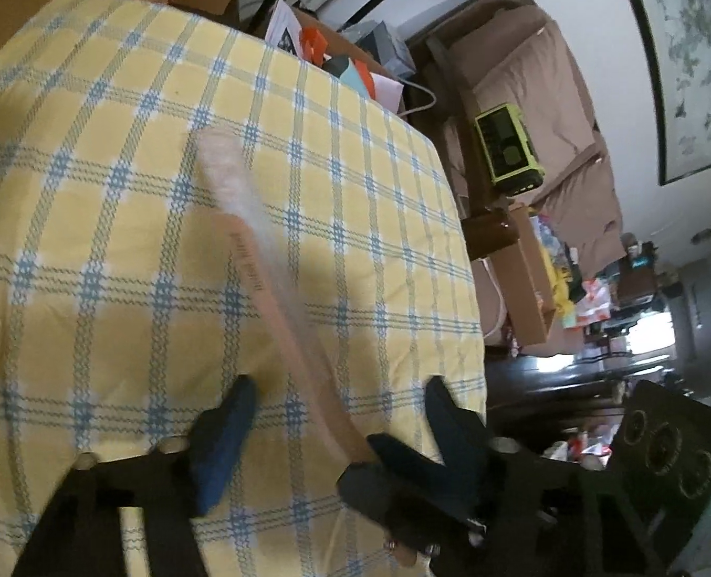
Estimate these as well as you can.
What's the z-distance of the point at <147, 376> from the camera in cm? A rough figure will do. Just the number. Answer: 10
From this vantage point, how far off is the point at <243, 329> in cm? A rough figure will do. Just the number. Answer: 13
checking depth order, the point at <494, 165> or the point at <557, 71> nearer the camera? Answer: point at <494, 165>
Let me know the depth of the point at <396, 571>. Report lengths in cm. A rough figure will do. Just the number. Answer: 14
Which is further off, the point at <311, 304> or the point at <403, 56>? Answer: point at <403, 56>
